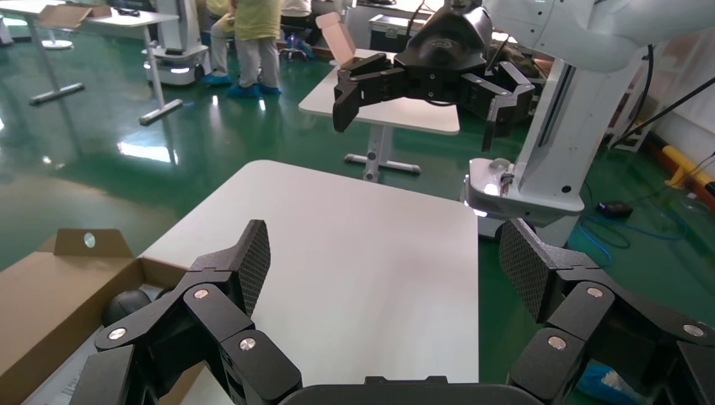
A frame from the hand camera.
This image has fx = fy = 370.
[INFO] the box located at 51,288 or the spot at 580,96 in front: box located at 51,288
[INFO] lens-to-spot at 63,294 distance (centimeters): 52
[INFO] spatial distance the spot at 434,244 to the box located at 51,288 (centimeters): 65
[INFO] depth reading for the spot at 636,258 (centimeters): 214
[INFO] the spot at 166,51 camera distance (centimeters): 367
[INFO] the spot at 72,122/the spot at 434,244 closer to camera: spot at 434,244
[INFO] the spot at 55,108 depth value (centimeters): 316
